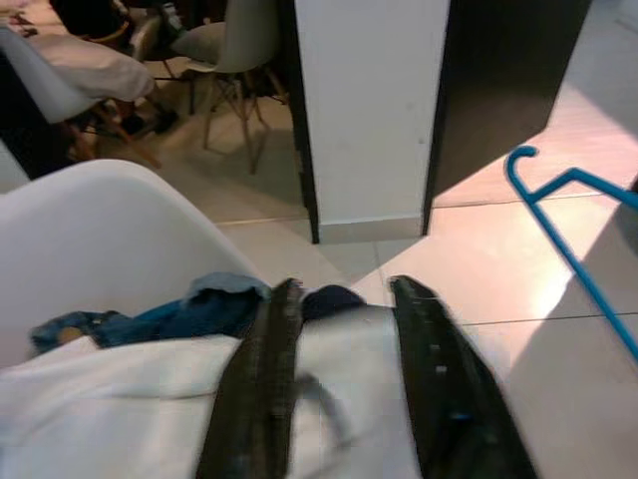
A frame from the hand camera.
(1) what is distance between pixel (78, 298) and pixel (48, 206)
A) 2.0 inches
B) 3.8 inches
Solution: B
(2) How far are pixel (429, 455) and pixel (275, 292) from each other?
A) 1.9 inches
B) 3.2 inches
C) 5.3 inches
Solution: A
(3) Give me the range from the camera to pixel (275, 292).
A) 8.0 inches
B) 3.9 inches
Solution: B
(4) Given pixel (429, 455) and pixel (291, 32), return the one farther from the camera.
A) pixel (291, 32)
B) pixel (429, 455)
Solution: A
(5) I want to know how far pixel (238, 312) is from the camera.
A) 14.0 inches
B) 27.5 inches
Solution: A
